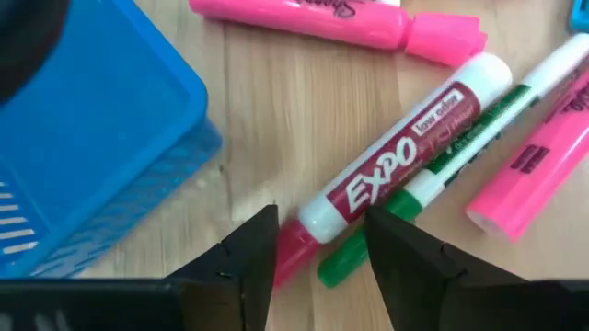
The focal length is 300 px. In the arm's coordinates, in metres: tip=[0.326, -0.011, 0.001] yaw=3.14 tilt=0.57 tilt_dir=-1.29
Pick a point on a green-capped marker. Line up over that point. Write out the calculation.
Green-capped marker: at (345, 260)
Going straight down, the gripper lands at: (324, 220)
Gap right in the image ≈ 0.007 m
Gap up in the image ≈ -0.015 m
Image right, in the arm's axes = (cos(yaw), sin(yaw)) = (cos(3.14), sin(3.14)) = (-1.000, 0.002)
Image up, in the arm's axes = (-sin(yaw), cos(yaw)) = (-0.002, -1.000)
Move = gap right × image right + gap up × image up = 0.007 × (-1.000, 0.002) + (-0.015) × (-0.002, -1.000) = (-0.007, 0.015) m
Goal = tip + move = (0.326, -0.011) + (-0.007, 0.015) = (0.319, 0.004) m
Distance to move = √((-0.007)² + 0.015²) = 0.017 m
Already lined up (within 0.02 m)? 0.017 < 0.02, so yes
